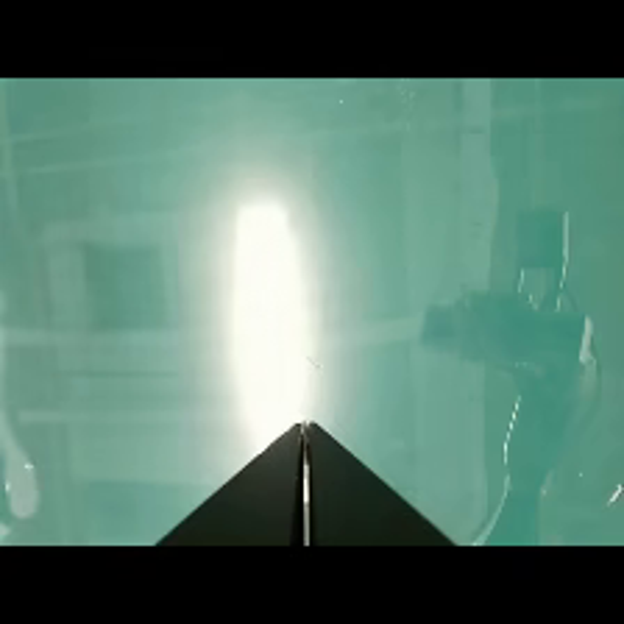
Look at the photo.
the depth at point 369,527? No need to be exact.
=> 0.11 metres.
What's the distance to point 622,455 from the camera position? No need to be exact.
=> 0.30 metres.
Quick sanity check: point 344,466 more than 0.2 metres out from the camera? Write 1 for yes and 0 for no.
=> 0
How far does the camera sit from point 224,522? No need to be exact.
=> 0.11 metres.
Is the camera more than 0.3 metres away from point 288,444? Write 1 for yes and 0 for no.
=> 0
